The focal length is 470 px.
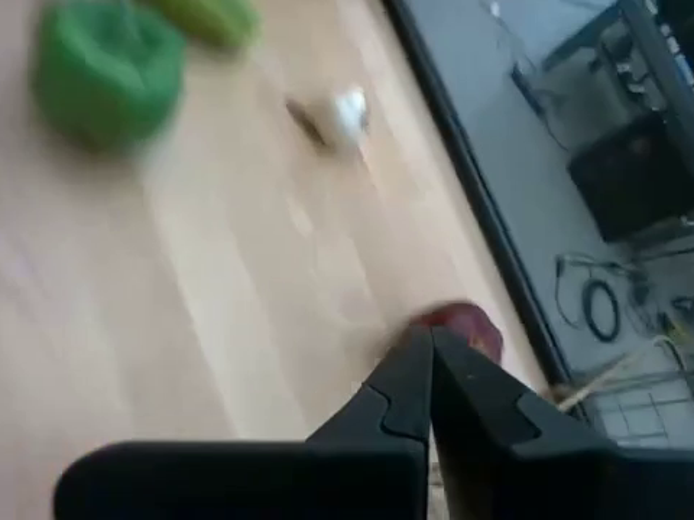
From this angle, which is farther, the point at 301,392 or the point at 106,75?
the point at 301,392

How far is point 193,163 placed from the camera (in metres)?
0.34

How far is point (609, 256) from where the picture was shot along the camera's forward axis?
7.411 ft

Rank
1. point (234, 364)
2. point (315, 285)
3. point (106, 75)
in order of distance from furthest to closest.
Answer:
point (315, 285), point (234, 364), point (106, 75)

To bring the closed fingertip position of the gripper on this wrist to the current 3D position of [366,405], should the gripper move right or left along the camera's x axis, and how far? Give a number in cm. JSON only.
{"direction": "left", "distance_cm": 1.8}

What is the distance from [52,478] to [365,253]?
0.805 feet

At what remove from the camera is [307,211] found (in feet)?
1.23

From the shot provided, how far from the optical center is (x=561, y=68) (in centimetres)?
266.4

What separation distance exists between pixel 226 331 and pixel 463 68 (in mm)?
2136

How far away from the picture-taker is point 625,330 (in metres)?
2.12

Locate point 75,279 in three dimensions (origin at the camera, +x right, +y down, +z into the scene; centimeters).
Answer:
(-15.2, 1.1, 27.8)

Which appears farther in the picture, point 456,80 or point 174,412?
point 456,80

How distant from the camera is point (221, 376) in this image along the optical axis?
0.30 metres

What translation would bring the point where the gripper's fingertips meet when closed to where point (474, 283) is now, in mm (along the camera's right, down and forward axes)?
(104, 4, 338)

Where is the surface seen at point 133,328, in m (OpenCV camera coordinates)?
(-0.123, 0.040, 0.284)

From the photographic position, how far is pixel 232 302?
31.9 cm

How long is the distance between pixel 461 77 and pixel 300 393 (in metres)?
2.09

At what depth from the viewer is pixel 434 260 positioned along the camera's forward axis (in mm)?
428

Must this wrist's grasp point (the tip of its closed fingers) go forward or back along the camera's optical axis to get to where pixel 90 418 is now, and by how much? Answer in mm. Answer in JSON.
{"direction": "forward", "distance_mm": 151}

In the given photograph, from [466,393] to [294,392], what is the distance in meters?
0.26

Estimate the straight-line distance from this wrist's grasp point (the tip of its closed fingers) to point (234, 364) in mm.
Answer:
224

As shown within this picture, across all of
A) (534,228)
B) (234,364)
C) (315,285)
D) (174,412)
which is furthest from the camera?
(534,228)

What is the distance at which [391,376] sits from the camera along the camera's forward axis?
0.250ft

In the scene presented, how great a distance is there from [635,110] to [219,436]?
113.59 inches

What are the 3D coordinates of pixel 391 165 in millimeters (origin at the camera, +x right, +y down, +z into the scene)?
(42, -89, 440)

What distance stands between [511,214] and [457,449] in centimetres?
200.4

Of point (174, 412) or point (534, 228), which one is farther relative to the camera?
point (534, 228)
